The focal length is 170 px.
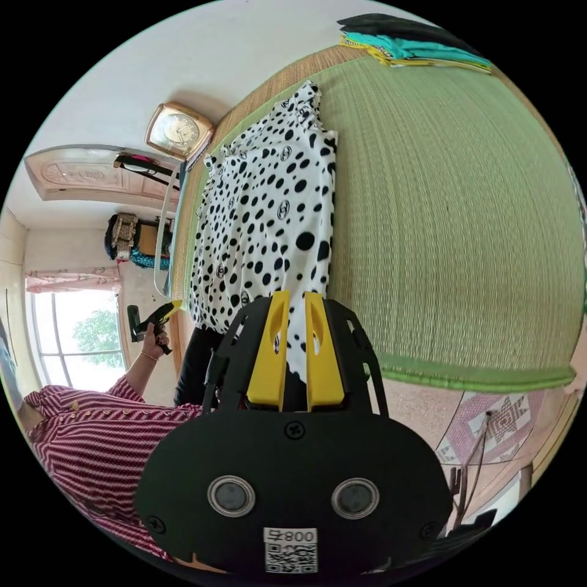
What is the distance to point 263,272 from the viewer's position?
24.6 centimetres

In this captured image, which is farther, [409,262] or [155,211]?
[155,211]

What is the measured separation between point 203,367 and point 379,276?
15.57 inches

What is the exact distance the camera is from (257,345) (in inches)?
3.14

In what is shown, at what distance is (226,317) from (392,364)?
273 mm

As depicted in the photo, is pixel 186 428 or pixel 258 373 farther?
pixel 258 373

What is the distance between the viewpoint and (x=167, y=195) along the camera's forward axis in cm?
60.7

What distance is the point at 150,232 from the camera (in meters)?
1.307

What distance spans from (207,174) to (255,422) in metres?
0.659

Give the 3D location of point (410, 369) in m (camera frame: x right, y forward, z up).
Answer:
(0.106, 0.123, -0.061)

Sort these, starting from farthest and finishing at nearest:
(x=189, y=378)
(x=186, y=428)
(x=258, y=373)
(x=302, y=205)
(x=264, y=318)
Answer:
1. (x=189, y=378)
2. (x=302, y=205)
3. (x=264, y=318)
4. (x=258, y=373)
5. (x=186, y=428)

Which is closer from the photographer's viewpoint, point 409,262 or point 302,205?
point 409,262

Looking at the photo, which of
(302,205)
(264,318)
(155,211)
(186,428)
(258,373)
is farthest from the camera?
(155,211)

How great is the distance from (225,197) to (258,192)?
0.138 metres

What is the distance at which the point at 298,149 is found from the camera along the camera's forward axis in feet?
0.679

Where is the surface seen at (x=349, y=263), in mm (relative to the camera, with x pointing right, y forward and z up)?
(59, 165, 38)

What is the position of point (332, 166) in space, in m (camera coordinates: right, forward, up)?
(0.051, 0.167, 0.163)

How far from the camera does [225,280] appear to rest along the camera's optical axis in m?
0.302

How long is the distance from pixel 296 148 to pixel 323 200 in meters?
0.138

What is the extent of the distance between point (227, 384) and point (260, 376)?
0.047 ft

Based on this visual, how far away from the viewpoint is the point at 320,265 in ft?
0.565

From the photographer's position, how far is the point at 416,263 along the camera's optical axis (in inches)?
4.88

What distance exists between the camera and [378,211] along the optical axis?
0.144m
